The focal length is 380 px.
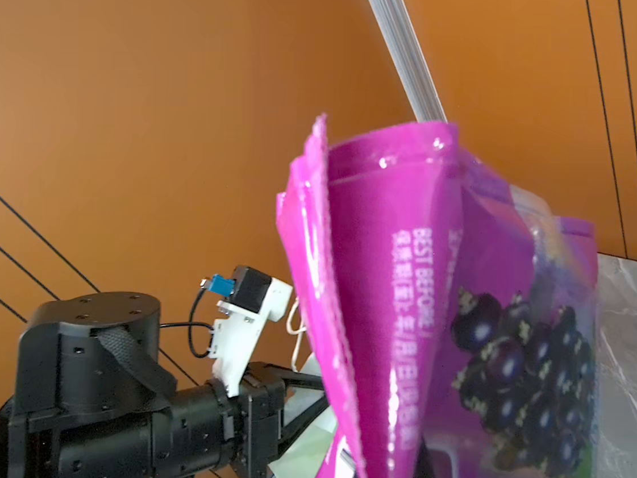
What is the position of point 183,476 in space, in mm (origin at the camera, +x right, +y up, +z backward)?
(-90, -156, -302)

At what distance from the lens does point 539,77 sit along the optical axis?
0.55 meters

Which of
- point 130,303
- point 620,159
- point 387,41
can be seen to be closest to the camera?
point 130,303

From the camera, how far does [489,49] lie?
58.8 centimetres

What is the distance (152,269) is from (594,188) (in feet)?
2.35

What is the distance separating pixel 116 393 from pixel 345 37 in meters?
0.61

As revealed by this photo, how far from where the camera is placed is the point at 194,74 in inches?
23.14

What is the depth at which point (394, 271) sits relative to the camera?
0.07m

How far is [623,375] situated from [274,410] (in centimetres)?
48.4

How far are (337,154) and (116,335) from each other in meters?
0.23

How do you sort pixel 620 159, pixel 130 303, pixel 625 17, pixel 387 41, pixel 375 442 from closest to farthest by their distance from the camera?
1. pixel 375 442
2. pixel 130 303
3. pixel 625 17
4. pixel 620 159
5. pixel 387 41

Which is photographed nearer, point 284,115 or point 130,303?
point 130,303

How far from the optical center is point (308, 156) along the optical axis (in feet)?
0.27

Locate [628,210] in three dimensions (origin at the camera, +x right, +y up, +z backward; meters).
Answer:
(0.518, 0.044, -0.554)

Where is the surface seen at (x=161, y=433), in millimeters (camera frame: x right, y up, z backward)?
(-102, -123, -294)

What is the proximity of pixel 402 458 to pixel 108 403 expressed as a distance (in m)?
0.26

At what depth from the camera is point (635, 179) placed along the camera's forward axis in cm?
51.3

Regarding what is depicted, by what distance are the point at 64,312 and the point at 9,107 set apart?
35.7 cm

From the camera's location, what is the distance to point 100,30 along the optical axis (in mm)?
533

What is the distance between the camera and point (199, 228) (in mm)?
629

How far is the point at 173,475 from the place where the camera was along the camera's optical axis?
0.972 feet

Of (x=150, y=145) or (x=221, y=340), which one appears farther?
(x=150, y=145)

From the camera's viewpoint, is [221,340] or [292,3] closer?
[221,340]
